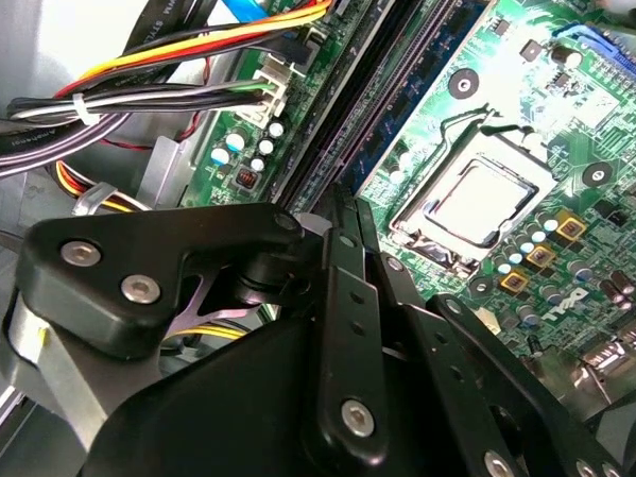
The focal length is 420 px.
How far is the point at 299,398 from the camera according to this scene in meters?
0.071

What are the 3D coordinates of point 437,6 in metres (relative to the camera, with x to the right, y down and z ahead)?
(0.043, -0.083, 0.150)

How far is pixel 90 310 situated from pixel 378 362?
0.051m

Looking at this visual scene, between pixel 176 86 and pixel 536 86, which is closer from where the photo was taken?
pixel 176 86

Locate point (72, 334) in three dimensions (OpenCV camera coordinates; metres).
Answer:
(-0.042, 0.016, 0.071)

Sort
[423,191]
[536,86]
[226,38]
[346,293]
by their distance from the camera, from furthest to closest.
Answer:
1. [423,191]
2. [536,86]
3. [226,38]
4. [346,293]

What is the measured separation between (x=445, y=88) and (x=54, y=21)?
0.556 ft

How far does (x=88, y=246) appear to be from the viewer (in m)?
0.076

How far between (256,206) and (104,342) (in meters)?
0.055

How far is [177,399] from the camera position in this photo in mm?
61

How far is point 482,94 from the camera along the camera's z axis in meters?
0.170

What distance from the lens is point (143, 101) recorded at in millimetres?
126

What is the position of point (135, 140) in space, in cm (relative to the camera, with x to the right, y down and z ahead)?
(-9.0, -4.8, 20.4)

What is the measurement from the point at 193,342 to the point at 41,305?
20.9 centimetres

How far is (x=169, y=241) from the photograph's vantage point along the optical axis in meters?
0.087

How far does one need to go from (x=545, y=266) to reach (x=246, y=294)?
6.64 inches

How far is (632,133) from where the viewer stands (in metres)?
0.176

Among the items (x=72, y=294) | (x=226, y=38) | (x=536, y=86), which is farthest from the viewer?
(x=536, y=86)

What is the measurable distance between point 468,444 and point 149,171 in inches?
7.21

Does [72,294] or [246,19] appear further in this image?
[246,19]

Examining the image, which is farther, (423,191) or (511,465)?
(423,191)

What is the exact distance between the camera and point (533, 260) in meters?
0.204

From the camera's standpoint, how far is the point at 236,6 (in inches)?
4.82
